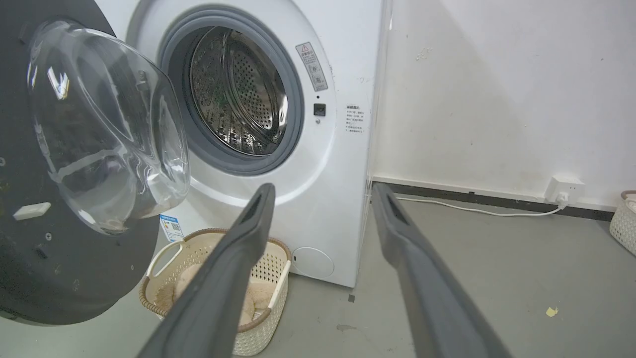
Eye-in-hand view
What's the z-distance of the spot at (353, 48) from the camera? I need it in inches. Write numbers in words. -> Fifteen inches
Is the spot at (536, 169) set back farther from the camera than the spot at (333, 128)? -> Yes
Are the camera and the spot at (341, 312) separated by more than 10 inches? -> Yes
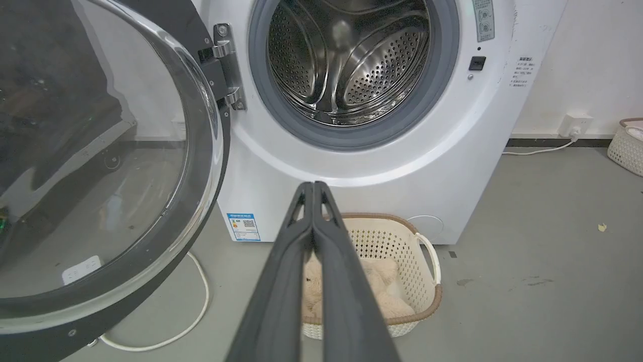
What's the z-distance of the spot at (539, 120) from the camera? I need it in inches. Write numbers in words. -> Thirty-nine inches
Is the spot at (551, 141) set back farther from the camera than the spot at (246, 63)? -> Yes
Are the camera and the spot at (359, 185) separated by more than 50 inches? -> No
